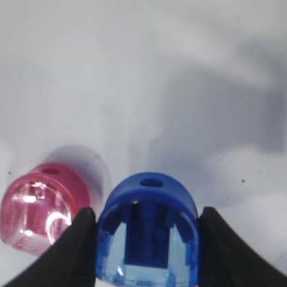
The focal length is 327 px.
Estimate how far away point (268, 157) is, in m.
0.14
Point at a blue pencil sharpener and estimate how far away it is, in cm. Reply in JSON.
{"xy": [148, 234], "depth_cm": 10.3}
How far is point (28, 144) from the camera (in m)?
0.15
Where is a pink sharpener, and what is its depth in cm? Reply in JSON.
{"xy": [43, 214], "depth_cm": 14.2}
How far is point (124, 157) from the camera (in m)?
0.15
